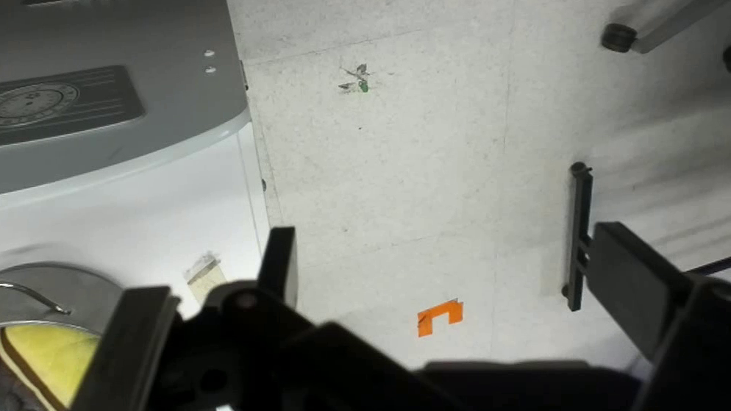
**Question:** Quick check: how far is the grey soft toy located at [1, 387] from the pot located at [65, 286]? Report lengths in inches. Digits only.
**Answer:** 3

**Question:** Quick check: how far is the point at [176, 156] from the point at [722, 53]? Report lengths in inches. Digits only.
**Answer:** 62

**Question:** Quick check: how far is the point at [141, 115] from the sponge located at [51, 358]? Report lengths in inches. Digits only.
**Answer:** 5

